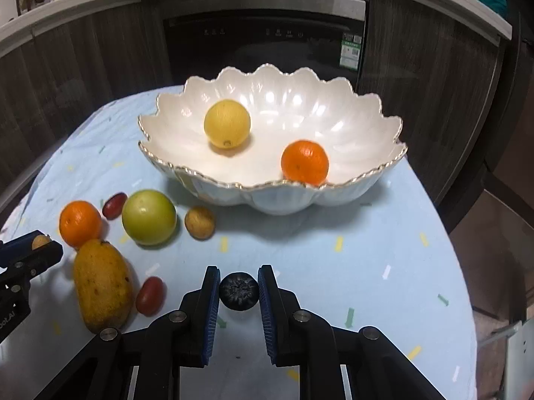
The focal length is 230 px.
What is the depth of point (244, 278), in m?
0.11
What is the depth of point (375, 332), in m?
0.06
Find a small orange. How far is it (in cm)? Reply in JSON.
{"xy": [305, 161], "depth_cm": 18.8}
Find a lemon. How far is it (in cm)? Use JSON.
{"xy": [226, 123], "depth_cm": 22.8}
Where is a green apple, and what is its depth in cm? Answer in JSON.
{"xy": [149, 216], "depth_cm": 16.8}
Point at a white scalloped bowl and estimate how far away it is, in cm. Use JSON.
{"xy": [309, 200], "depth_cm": 14.7}
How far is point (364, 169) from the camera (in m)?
0.20
